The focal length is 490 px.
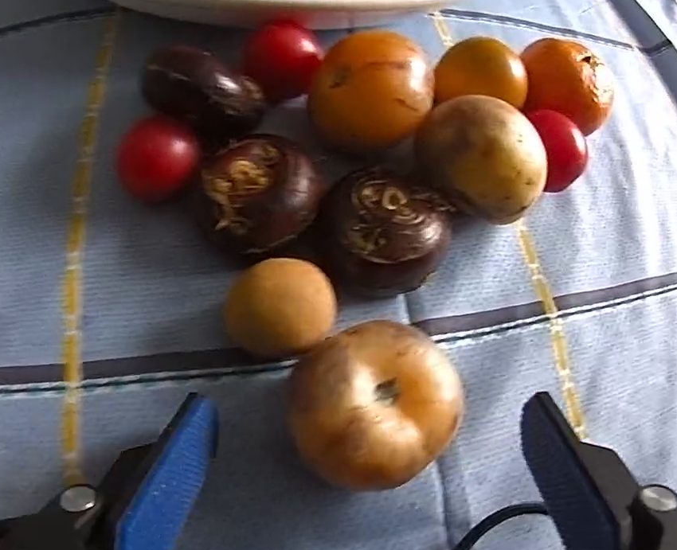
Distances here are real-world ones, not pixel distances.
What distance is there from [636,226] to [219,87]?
0.181 m

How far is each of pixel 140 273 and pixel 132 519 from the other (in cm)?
8.8

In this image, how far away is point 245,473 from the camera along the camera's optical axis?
0.124 meters

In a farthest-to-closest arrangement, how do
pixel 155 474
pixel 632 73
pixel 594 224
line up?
1. pixel 632 73
2. pixel 594 224
3. pixel 155 474

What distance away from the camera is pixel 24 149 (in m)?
0.151

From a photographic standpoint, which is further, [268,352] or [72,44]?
[72,44]

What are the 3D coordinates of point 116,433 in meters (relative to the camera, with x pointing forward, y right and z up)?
(0.121, -0.062, -0.044)

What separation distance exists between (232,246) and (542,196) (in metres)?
0.125

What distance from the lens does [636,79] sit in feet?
0.805

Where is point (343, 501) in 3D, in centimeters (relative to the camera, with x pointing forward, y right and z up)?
(12.5, 0.1, -6.2)

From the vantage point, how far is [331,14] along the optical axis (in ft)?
0.524

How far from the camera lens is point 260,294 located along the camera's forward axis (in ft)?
0.408

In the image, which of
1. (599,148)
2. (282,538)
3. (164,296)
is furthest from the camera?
(599,148)

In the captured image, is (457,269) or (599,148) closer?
(457,269)

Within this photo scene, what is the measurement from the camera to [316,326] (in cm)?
12.6

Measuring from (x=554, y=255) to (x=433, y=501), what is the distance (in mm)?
101

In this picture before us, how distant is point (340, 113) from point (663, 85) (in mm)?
245

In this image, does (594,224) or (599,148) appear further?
(599,148)

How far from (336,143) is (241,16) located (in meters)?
0.061

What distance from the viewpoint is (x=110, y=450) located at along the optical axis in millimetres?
119

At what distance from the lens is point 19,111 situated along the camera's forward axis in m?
0.157

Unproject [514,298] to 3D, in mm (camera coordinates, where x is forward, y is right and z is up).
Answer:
(162, 60, -8)

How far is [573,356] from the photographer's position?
0.514ft
